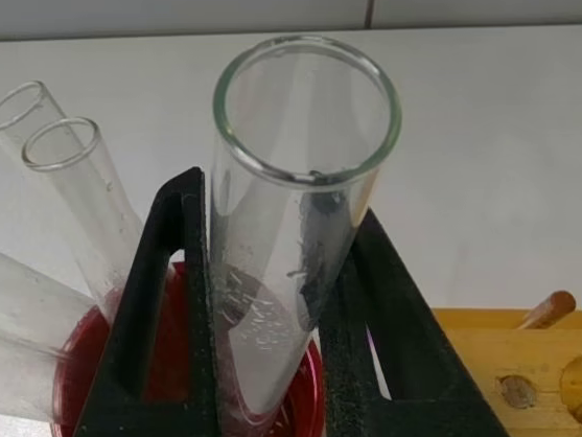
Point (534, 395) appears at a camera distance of 20.1 cm.
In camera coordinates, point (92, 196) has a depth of 15.3 cm.
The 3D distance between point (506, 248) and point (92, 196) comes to 21.5 cm.
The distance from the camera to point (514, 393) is 20.2 cm.
